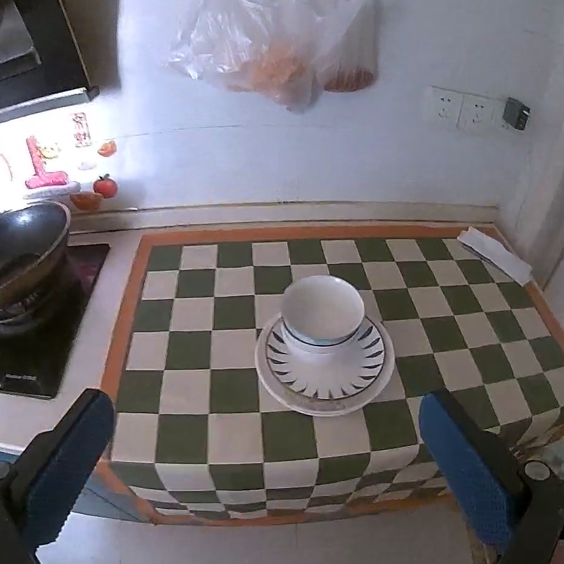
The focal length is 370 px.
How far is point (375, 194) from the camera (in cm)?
83.4
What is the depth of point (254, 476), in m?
0.470
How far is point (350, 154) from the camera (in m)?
0.759
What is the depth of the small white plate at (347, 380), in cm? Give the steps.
Actual span ≈ 20.2 cm
Edges: (256, 365), (393, 367)
Span in the image = √((393 − 256)² + (367 − 365)²) = 137 px
Depth = focal length × actual span ÷ span in the image = 370 × 20.2 ÷ 137 = 54.6 cm
